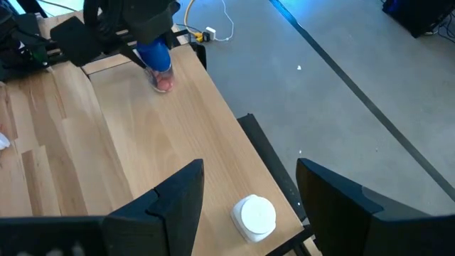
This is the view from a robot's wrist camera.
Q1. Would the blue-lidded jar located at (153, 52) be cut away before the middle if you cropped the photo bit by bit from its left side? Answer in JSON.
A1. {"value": "yes"}

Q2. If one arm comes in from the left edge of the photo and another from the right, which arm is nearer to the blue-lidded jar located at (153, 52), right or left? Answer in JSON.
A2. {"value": "left"}

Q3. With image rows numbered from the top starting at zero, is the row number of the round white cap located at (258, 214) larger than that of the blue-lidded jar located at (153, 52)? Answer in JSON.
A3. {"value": "yes"}

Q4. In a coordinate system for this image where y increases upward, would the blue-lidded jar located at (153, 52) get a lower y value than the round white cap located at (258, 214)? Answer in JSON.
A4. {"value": "no"}

